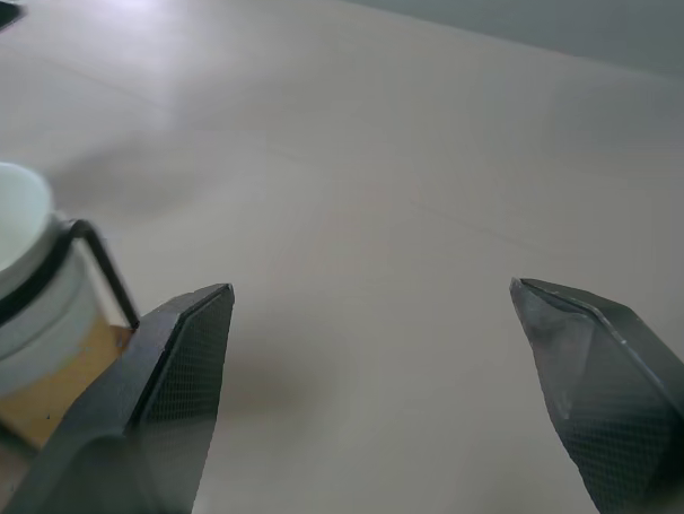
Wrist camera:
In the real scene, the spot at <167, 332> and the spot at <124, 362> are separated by 0.3 inches, point to point.
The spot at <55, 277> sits 5.6 inches from the camera.
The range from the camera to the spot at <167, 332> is 2.8 inches.
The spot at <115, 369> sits 2.5 inches from the camera.
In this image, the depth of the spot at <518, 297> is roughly 3.9 inches.
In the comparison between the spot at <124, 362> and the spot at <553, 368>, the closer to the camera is the spot at <124, 362>.
